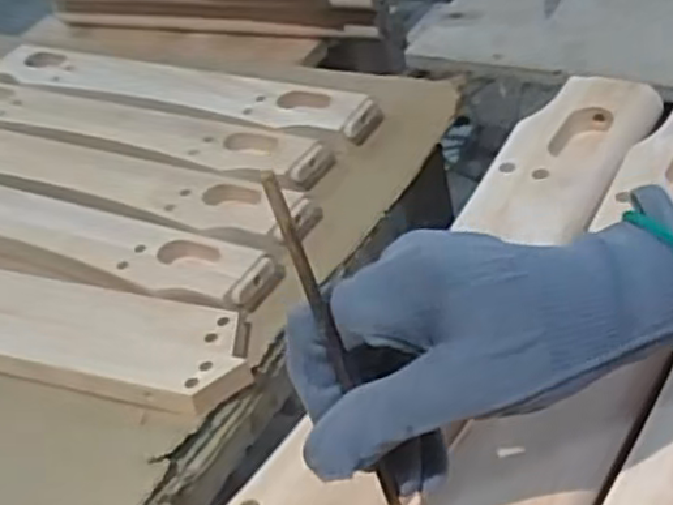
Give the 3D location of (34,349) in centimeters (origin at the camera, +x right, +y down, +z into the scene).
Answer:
(-23.1, 7.6, 71.6)

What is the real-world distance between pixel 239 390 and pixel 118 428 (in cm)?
9.2

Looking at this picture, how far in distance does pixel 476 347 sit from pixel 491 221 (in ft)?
0.82

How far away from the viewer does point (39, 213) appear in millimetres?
863

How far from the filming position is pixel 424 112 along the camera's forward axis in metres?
0.90

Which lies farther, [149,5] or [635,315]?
[149,5]

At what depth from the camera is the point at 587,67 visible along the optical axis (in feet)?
2.12

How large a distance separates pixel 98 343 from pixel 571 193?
1.227 feet

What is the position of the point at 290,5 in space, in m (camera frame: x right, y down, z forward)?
(-0.051, -0.283, 1.107)

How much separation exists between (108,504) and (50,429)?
0.345 feet

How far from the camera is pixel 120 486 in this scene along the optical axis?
606 millimetres

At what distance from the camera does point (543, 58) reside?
0.66 m

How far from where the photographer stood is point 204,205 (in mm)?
806

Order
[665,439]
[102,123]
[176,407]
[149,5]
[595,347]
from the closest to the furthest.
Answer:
[595,347] → [665,439] → [176,407] → [102,123] → [149,5]

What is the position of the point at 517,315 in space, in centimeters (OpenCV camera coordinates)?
(5.5, 1.9, 27.4)

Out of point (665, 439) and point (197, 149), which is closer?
point (665, 439)

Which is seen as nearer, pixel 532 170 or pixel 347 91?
pixel 532 170

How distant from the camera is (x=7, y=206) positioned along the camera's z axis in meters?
0.88

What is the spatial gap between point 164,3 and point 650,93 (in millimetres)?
772

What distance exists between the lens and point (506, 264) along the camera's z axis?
0.925ft

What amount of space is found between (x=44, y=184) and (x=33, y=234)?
0.270 feet

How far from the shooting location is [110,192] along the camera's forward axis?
857 mm

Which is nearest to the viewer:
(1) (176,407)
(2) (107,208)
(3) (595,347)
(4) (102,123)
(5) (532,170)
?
(3) (595,347)
